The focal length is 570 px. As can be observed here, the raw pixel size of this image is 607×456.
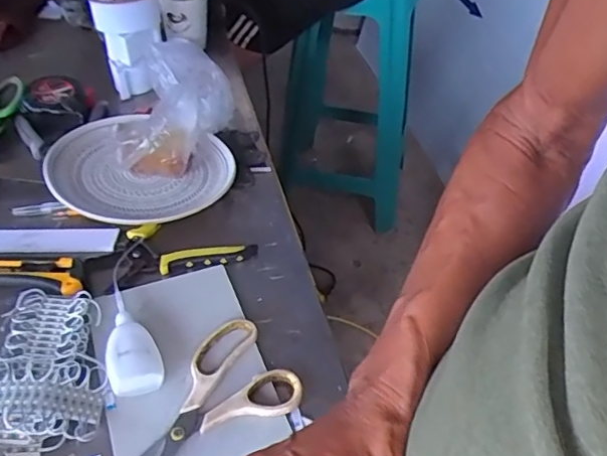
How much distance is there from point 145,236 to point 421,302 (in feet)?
1.18

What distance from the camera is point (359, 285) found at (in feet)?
5.21

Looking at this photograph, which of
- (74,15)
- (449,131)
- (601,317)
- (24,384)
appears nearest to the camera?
(601,317)

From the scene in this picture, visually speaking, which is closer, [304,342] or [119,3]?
[304,342]

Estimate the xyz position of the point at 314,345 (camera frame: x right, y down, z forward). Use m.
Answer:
(0.010, 0.111, 0.533)

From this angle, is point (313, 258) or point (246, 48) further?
point (313, 258)

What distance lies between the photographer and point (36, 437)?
1.459 ft

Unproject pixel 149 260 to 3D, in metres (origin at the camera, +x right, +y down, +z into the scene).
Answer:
(-0.161, 0.034, 0.590)

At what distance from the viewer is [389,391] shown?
0.31 meters

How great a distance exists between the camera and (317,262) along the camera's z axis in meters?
1.59

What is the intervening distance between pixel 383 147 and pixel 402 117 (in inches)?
4.02

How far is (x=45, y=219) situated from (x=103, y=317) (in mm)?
176

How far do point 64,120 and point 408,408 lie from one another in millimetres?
605

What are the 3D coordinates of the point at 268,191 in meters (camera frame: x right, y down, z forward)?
(-0.042, -0.044, 0.691)

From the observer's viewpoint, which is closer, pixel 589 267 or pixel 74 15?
pixel 589 267

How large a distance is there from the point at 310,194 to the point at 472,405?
4.676 ft

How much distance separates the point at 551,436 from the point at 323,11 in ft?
4.17

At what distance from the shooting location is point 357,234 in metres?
1.66

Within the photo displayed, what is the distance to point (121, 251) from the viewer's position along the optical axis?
597 millimetres

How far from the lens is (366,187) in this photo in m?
1.71

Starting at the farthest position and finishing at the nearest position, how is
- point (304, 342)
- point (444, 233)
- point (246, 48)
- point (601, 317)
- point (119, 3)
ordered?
point (246, 48) > point (119, 3) > point (304, 342) > point (444, 233) > point (601, 317)

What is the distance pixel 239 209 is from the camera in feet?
2.15

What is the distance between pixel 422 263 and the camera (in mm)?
365
